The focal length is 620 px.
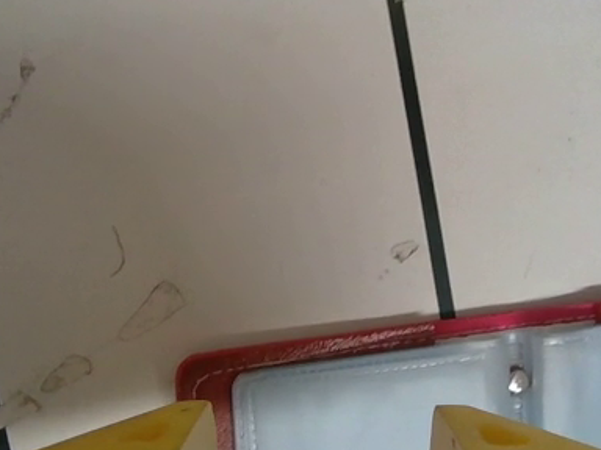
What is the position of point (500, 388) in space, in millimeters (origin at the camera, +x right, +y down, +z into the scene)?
(47, 39, 147)

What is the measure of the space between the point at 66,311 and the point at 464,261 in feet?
0.291

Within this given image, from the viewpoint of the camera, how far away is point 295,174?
135 mm

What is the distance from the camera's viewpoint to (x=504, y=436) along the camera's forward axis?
0.079 m

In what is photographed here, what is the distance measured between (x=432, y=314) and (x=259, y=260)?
43 mm

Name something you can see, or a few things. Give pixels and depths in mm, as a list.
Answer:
- small metal stud (520,377): 146 mm

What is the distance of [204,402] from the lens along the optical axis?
0.089 metres

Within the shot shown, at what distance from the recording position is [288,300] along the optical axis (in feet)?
0.449

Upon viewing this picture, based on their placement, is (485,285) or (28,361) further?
(485,285)

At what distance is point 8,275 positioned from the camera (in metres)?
0.124

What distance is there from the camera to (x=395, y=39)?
0.138 metres

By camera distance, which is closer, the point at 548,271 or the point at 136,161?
the point at 136,161

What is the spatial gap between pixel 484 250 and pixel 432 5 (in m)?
0.059

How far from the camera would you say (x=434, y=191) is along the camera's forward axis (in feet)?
0.469

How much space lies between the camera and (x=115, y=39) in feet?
0.411

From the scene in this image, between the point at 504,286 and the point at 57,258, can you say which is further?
the point at 504,286

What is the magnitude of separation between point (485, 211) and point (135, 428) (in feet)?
0.317

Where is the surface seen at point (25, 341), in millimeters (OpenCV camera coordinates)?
(-55, 23, 125)
